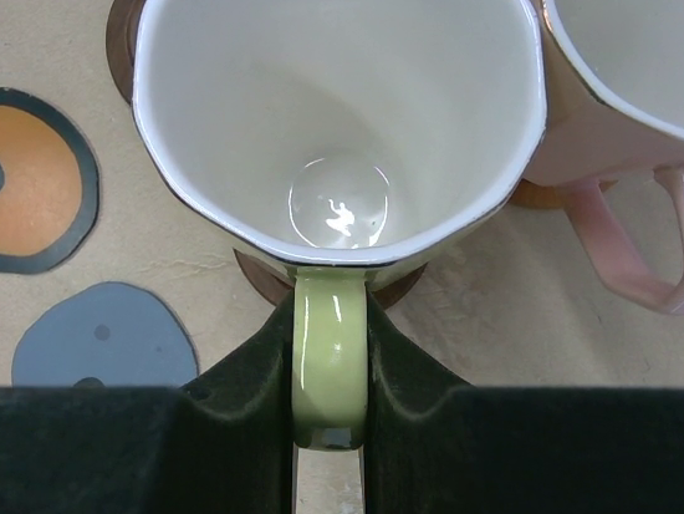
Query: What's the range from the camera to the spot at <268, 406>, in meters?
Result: 0.069m
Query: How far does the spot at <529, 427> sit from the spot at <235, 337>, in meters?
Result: 0.195m
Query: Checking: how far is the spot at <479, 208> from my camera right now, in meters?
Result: 0.092m
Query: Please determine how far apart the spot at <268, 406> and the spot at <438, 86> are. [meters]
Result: 0.097m
